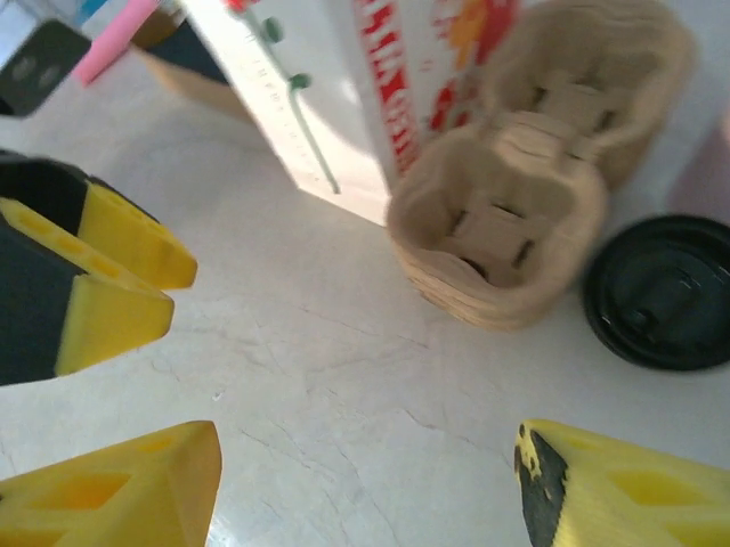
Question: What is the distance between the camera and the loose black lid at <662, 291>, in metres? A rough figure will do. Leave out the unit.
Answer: 0.27

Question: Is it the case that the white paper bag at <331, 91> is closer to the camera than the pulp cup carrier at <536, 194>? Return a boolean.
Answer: True

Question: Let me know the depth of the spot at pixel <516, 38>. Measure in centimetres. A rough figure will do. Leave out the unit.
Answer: 29

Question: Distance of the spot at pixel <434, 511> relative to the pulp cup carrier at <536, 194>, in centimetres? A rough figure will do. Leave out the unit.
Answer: 20

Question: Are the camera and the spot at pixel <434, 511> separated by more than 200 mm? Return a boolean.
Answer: True

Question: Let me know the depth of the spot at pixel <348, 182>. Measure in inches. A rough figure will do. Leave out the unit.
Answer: 12

